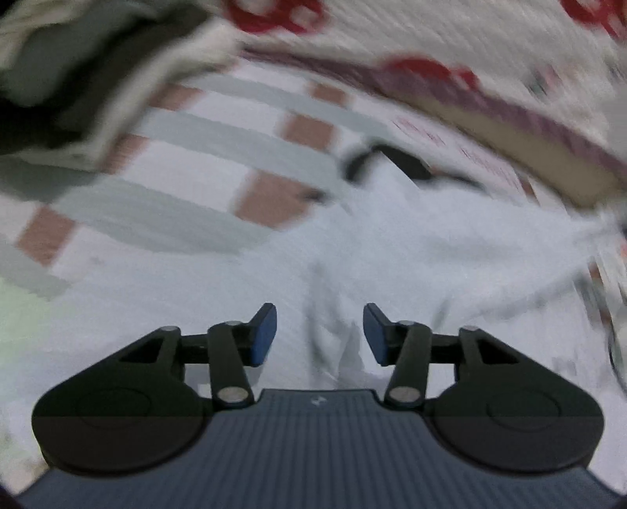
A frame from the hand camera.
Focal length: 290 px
The distance from the surface at (333, 113) to the surface at (193, 168) is 9 in.
The camera is separated from the surface at (476, 42) by 14 in.
Between the surface at (193, 168) and the surface at (333, 113), the one lying at greater depth is the surface at (333, 113).
In the real scene, the surface at (406, 47) and the surface at (494, 44) are separated by 7 in, point to point.
The camera sees the surface at (502, 119) at a depth of 18 in.
The surface at (494, 44) has a depth from the camera of 14 in.
